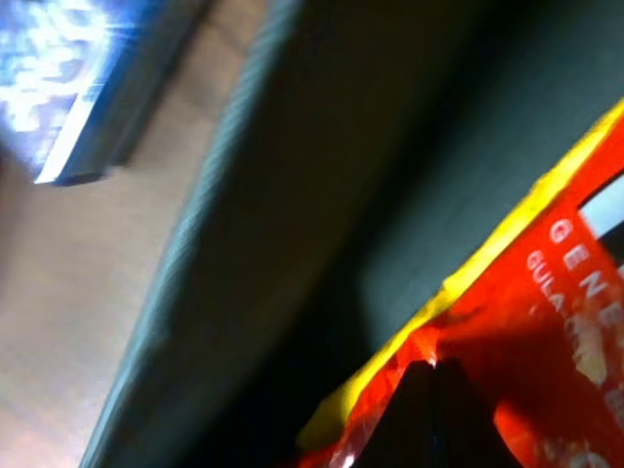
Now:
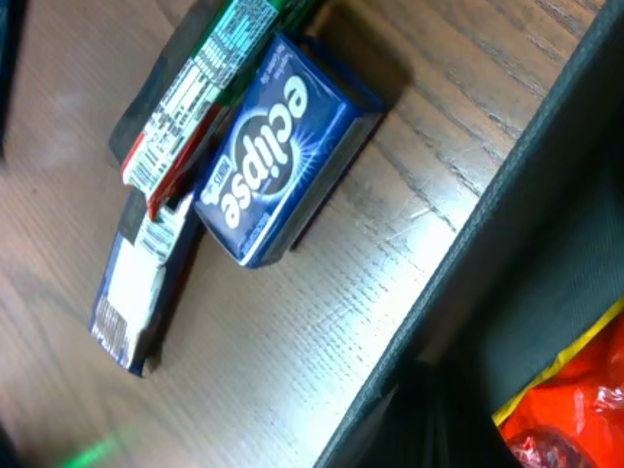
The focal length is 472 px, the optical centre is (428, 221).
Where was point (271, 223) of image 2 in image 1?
[72, 127]
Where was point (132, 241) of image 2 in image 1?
out of view
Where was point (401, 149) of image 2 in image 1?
[247, 31]
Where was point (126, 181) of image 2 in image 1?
out of view
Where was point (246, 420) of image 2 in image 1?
[88, 375]
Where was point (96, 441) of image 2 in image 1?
out of view
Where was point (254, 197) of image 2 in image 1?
[46, 88]
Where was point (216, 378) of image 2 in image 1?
[44, 329]
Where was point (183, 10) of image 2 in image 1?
out of view
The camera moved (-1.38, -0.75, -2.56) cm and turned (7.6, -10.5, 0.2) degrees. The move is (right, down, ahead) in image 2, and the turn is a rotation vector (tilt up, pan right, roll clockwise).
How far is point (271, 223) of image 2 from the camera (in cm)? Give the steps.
In image 1: (72, 127)
Lens distortion: small
With the camera's turn undone = (72, 127) rotated by (-7.6, 10.5, -0.2) degrees = (197, 198)
Parallax in x = 197 - 271 = -74 px
Pixels from centre = 197 - 428 = -231 px
Depth = (focal length * move right - pixels from centre * move ahead) / parallax = (472 * (-1.38) - (-231) * (-2.56)) / (-74) = (-651.36 - 591.36) / (-74) = -1242.72 / (-74) = 16.8 cm
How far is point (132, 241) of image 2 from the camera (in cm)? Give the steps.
In image 1: out of view, so can't triangulate
Estimated depth ≈ 20.6 cm
